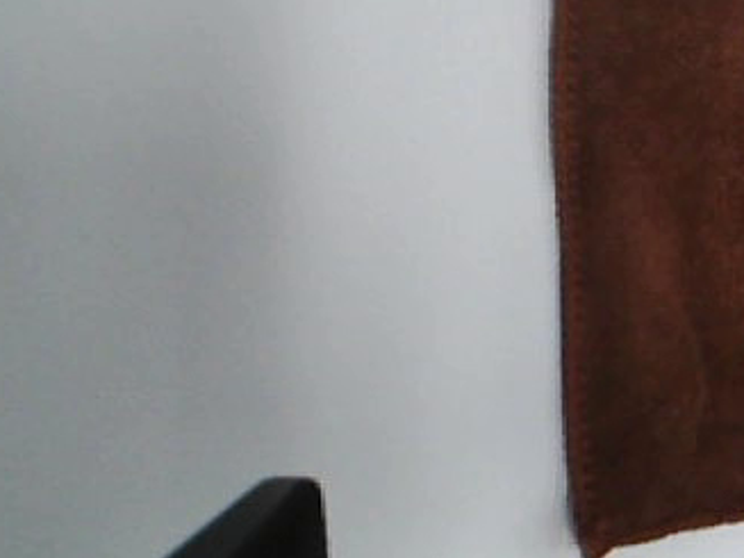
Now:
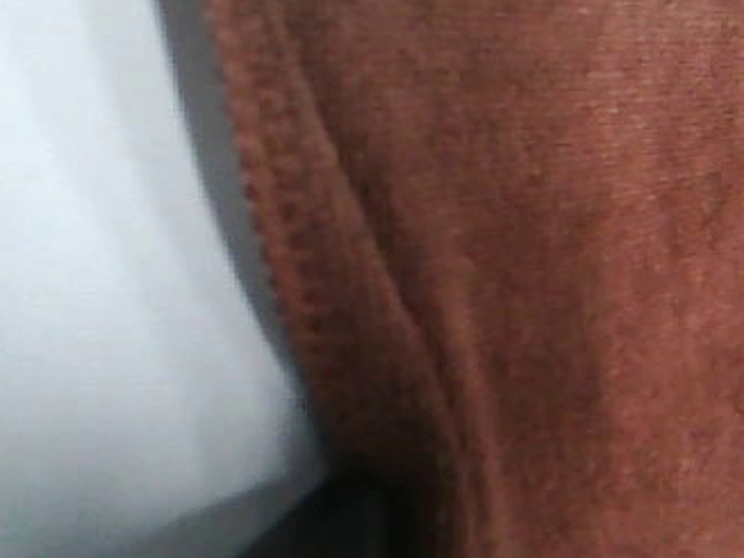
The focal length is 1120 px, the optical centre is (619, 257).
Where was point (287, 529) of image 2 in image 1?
on the gripper
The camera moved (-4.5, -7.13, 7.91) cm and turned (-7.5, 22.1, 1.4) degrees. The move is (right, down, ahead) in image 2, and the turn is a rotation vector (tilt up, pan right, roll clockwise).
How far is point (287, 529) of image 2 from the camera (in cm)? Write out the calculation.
Match in image 1: it moves with the camera, so can't triangulate
Depth by eye ≈ 10.2 cm
